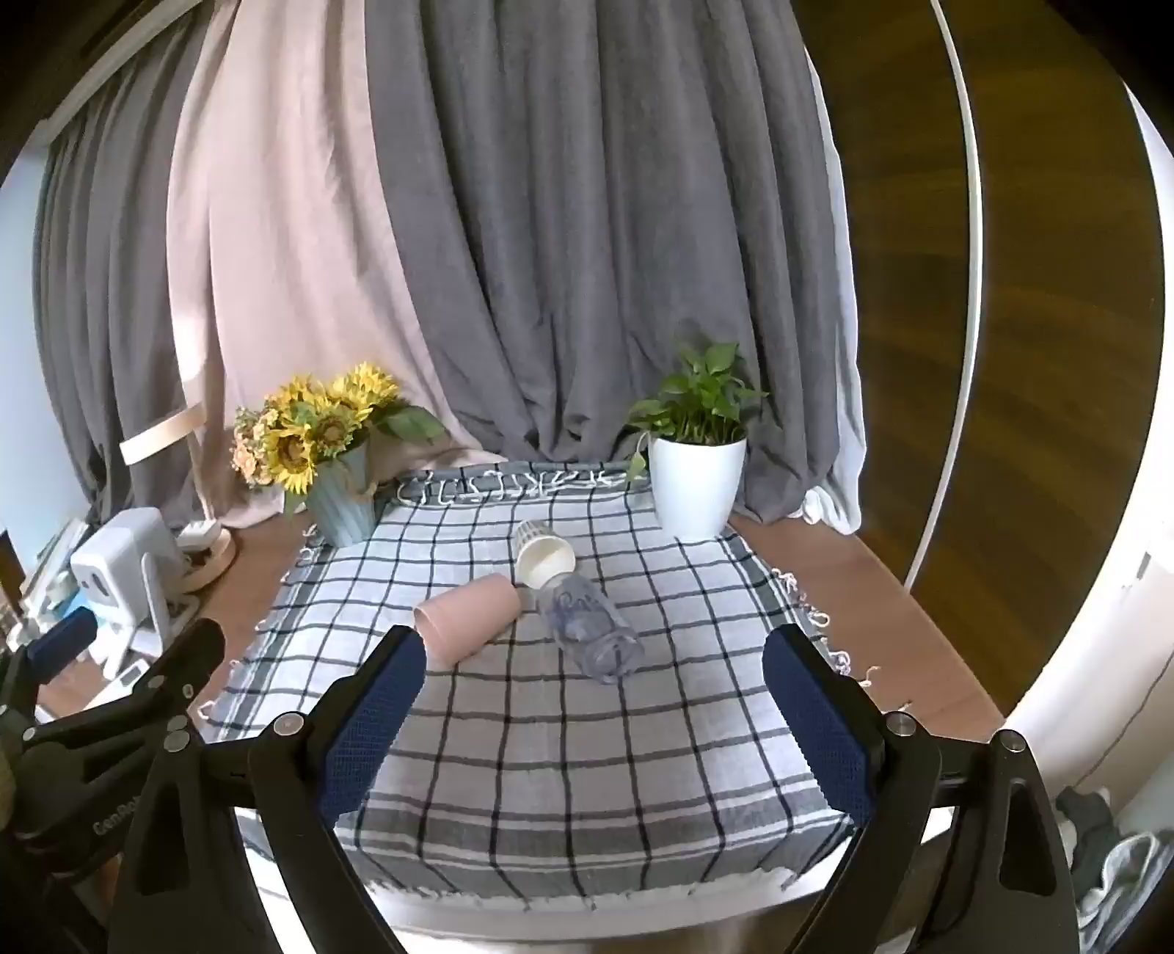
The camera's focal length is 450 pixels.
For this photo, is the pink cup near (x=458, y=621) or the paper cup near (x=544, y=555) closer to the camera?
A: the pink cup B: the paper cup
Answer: A
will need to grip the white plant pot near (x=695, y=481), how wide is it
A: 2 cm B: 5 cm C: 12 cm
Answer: C
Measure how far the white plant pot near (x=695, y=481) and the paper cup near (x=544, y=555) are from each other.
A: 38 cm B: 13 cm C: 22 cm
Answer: C
